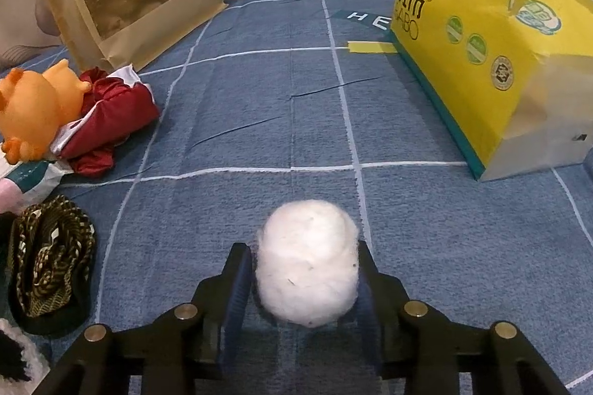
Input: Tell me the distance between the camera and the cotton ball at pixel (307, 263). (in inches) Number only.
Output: 3.8
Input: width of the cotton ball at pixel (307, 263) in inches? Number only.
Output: 1.4
